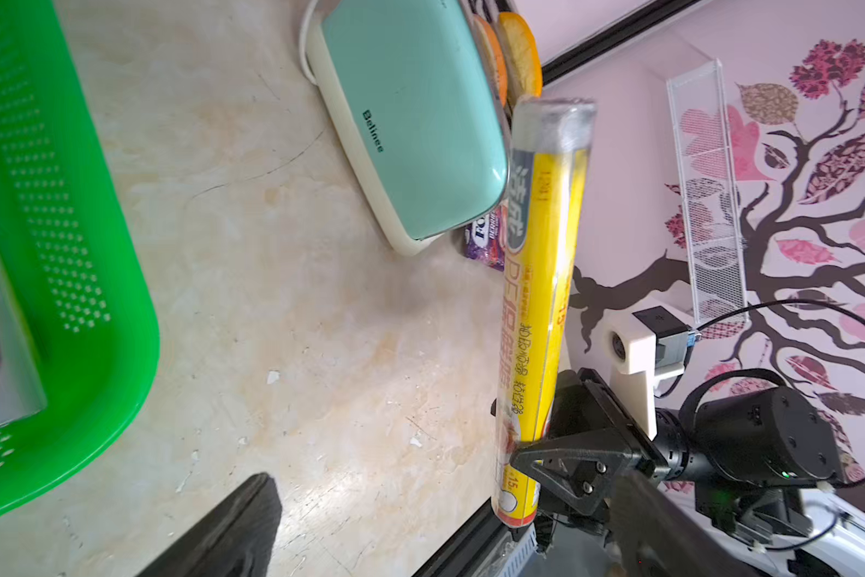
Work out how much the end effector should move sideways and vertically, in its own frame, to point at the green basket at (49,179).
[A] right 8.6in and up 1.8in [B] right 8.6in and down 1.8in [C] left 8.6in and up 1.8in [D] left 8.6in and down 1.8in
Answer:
[C] left 8.6in and up 1.8in
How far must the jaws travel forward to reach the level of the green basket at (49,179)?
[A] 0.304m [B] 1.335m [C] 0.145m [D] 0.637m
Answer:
[C] 0.145m
